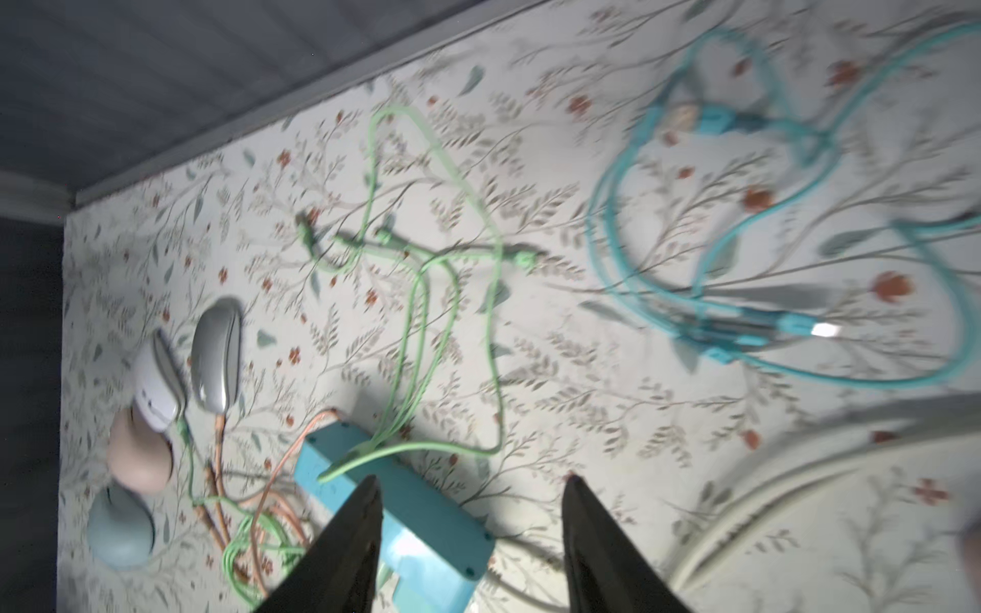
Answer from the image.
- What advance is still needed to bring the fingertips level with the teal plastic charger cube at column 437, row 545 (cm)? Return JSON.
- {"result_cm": 7.2}
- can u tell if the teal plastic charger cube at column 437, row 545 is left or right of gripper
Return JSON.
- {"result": "left"}
